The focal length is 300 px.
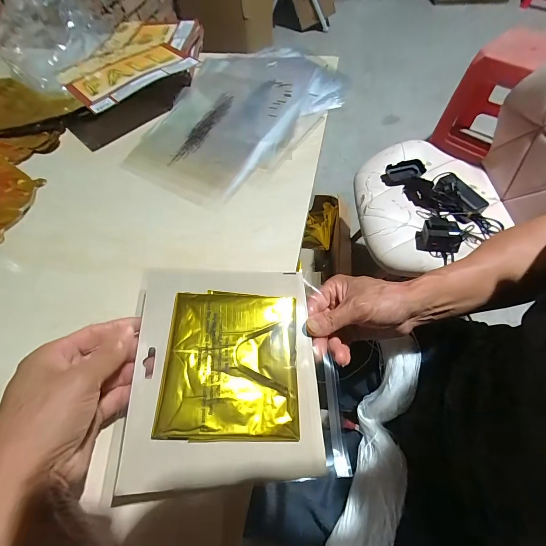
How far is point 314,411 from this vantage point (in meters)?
0.278

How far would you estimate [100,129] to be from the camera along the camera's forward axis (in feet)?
1.786

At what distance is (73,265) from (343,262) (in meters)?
1.014

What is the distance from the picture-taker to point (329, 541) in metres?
0.329

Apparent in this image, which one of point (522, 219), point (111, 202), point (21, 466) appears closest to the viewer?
point (21, 466)

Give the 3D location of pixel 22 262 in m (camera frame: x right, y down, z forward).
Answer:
(-0.315, -0.014, 0.383)

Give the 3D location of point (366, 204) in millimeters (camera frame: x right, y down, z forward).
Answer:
(258, -187, 838)

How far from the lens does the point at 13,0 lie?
3.564 feet

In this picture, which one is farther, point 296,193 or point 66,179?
point 66,179

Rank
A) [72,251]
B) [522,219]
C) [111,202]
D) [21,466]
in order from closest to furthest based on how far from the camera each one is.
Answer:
1. [21,466]
2. [72,251]
3. [111,202]
4. [522,219]

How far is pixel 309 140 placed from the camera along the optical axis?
46.3cm

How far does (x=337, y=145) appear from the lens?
153.5 cm

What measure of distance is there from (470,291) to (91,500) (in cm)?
41.4

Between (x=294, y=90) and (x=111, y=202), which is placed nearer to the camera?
(x=111, y=202)

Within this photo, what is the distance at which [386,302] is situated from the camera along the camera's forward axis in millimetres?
316

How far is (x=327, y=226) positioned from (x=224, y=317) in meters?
1.101

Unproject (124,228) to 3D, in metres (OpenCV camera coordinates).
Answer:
(-0.194, -0.059, 0.399)

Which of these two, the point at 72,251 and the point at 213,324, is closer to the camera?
the point at 213,324

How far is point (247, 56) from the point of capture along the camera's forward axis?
603mm

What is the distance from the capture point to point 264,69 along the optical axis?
565 millimetres

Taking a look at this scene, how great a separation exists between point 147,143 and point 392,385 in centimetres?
50.9

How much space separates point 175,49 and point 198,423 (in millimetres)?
598

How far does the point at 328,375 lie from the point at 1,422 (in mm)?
249
